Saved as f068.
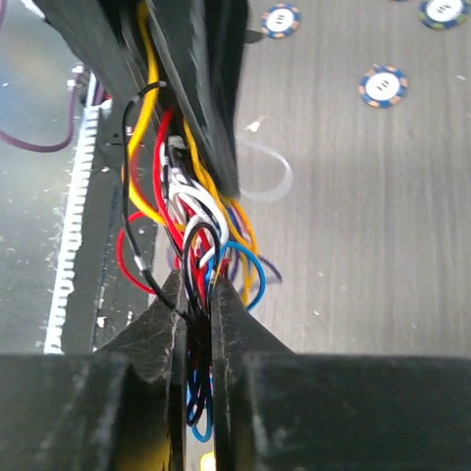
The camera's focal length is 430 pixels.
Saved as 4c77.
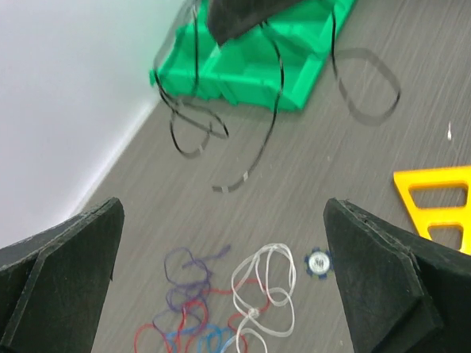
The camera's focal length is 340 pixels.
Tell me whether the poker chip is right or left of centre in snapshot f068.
right
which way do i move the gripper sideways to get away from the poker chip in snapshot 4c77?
left
